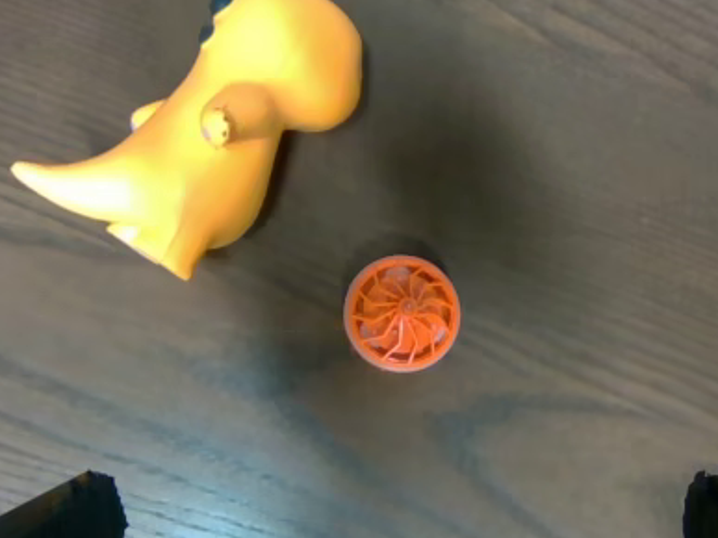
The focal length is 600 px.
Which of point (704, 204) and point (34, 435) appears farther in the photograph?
point (704, 204)

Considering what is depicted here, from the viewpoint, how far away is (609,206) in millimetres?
309

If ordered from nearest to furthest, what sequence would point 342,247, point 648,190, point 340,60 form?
point 340,60 → point 342,247 → point 648,190

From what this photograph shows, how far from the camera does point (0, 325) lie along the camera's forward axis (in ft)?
0.896

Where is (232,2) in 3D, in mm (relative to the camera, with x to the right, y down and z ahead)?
(-51, -108, 252)

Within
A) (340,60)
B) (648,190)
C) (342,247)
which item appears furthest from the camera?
(648,190)

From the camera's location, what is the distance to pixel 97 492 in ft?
0.297

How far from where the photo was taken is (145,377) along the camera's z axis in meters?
0.273

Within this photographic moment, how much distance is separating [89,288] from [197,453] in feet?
0.292

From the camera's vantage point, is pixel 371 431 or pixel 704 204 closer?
pixel 371 431

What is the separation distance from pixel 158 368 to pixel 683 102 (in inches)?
12.09

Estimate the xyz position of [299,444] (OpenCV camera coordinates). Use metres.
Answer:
(-0.026, 0.079, 0.271)

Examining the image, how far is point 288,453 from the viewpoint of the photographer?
270mm

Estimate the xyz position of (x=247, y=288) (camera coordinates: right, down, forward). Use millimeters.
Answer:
(-51, 9, 285)

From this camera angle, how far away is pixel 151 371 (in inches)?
10.76

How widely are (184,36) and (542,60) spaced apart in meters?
0.187

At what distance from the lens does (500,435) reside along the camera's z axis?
0.279 metres

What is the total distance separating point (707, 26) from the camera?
0.338m

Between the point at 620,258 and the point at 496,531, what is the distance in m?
0.149

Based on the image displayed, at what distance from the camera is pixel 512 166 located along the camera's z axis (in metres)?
0.309

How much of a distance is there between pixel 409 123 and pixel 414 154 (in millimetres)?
17

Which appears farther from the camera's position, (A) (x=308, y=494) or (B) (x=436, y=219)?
(B) (x=436, y=219)

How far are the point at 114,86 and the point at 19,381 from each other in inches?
5.67
